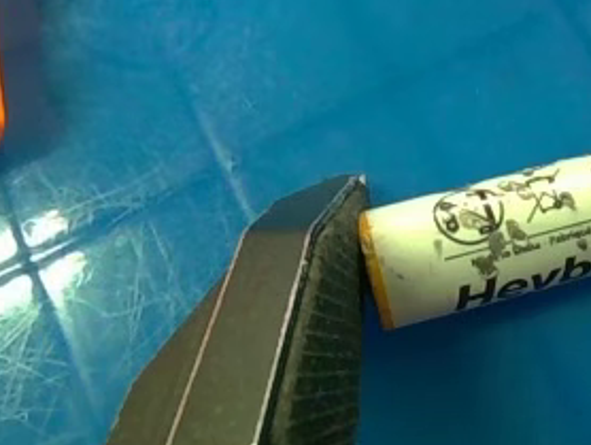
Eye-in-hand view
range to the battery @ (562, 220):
0.094 m.
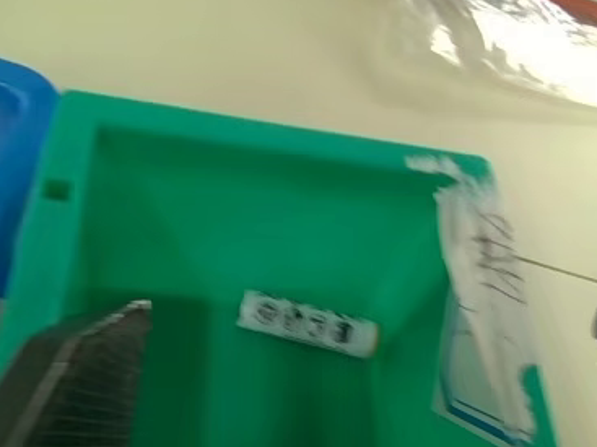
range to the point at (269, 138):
0.175 m.
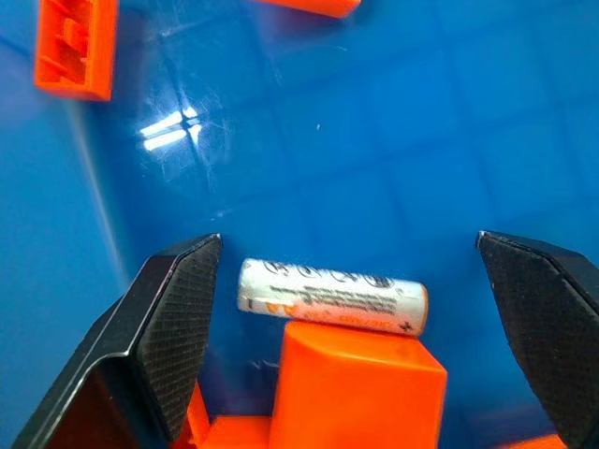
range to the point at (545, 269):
0.074 m.
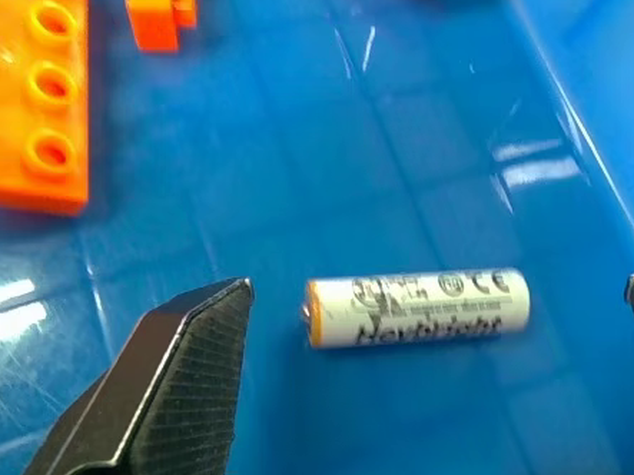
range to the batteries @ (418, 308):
0.113 m.
